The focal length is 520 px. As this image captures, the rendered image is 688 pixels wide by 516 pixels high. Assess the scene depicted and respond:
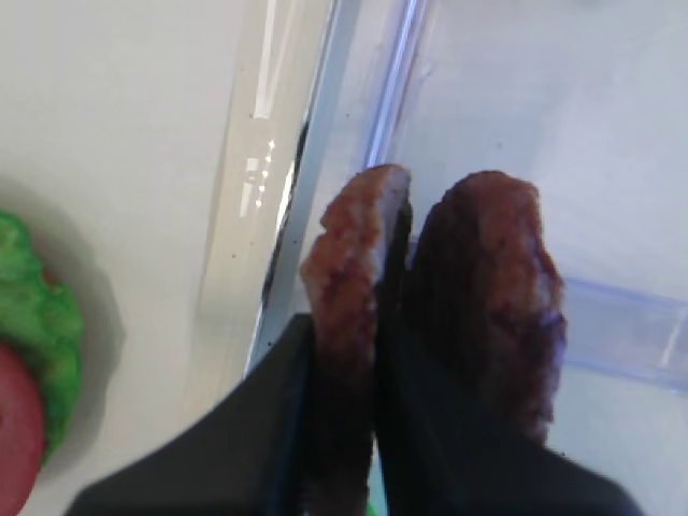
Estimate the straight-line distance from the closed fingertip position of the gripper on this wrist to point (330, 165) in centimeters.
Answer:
7.8

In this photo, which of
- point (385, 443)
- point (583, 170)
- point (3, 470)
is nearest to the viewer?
point (385, 443)

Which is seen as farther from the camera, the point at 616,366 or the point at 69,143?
the point at 616,366

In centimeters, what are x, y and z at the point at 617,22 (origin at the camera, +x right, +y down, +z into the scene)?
(9.1, -7.4, 17.7)

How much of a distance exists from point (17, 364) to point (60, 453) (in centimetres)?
5.3

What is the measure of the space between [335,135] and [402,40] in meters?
0.04

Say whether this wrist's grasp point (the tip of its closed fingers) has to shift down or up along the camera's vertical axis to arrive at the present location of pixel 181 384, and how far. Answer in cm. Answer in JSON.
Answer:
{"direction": "down", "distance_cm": 2.6}

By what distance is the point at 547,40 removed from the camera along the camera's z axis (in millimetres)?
177

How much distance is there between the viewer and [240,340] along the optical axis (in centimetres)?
18.9

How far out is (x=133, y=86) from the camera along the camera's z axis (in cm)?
17.0

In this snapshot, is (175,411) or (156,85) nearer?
(156,85)

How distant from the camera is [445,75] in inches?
6.99

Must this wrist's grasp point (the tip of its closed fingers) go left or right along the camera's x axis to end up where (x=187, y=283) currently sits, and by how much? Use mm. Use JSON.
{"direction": "left", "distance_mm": 55}

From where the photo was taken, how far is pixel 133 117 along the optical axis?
0.563 ft

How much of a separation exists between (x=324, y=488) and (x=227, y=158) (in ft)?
0.37

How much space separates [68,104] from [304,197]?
3.18 inches

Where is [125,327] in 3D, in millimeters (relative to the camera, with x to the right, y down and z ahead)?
(-78, 30, 185)

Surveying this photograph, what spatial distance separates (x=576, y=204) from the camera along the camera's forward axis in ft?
0.62

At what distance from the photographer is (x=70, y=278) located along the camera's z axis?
18.0 cm

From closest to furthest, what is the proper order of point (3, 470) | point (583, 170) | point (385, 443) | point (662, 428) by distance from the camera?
point (385, 443) < point (3, 470) < point (583, 170) < point (662, 428)

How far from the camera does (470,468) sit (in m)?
0.06

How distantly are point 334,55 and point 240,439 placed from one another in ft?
0.45

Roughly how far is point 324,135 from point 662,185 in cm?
12.2

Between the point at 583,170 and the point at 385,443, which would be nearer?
the point at 385,443

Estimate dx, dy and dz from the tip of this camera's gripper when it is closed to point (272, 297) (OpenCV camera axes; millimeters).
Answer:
(-26, -5, 65)

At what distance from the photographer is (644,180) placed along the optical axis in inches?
7.42

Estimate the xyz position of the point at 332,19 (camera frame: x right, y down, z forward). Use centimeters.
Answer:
(-0.5, -7.2, 17.1)
